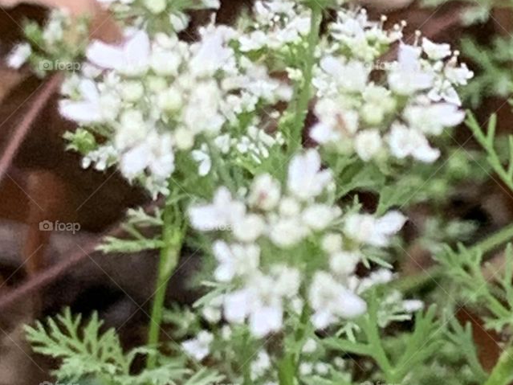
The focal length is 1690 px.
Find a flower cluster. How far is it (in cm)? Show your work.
Pixel: (170, 102)
Endpoints: (61, 111), (289, 94)
Size in the image = sqrt((289 - 61)^2 + (111 - 94)^2) = 229 px
Real size ≈ 1.8 cm
Depth = focal length * real size / size in the image = 1690 * 1.8 / 229 = 13.3 cm
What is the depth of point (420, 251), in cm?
23.2
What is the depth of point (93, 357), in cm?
18.9
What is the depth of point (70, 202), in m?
0.230
